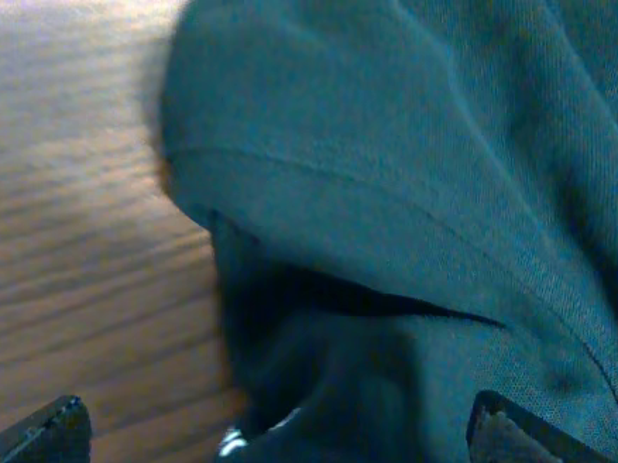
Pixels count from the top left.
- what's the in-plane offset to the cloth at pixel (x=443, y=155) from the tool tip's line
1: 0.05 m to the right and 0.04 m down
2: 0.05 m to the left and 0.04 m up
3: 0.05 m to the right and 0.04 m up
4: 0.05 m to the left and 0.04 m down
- 3: 0.05 m to the right and 0.04 m up
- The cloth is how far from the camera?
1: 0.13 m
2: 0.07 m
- 1: 0.13 m
